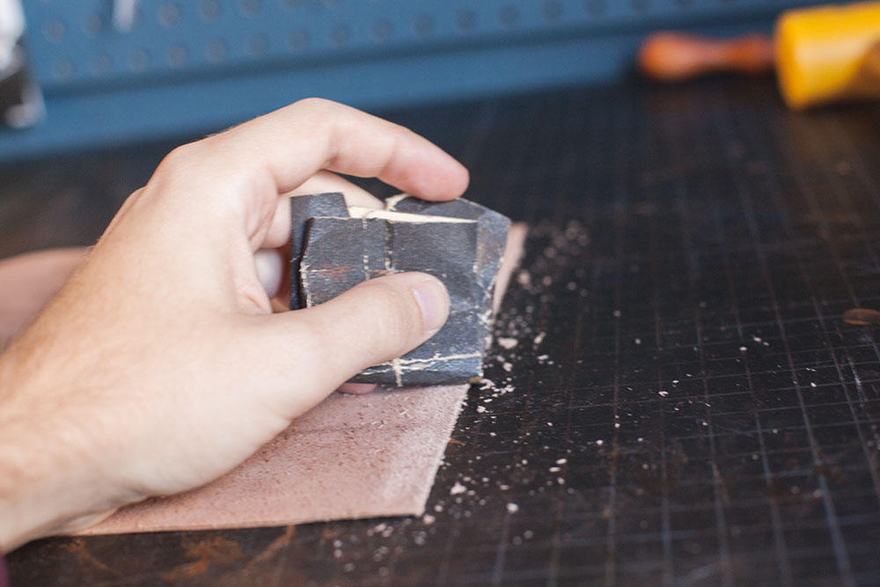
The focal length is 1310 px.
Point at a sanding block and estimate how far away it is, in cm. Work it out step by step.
Pixel: (405, 249)
Opposite edges: (292, 209), (491, 321)
Size in the image = sqrt((491 - 292)^2 + (321 - 209)^2) = 228 px
Actual size: about 5.8 cm
Distance from the camera = focal length * actual size / size in the image = 1310 * 5.8 / 228 = 33.3 cm
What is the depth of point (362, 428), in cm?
31.4
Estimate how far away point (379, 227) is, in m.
0.332
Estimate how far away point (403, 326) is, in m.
0.309
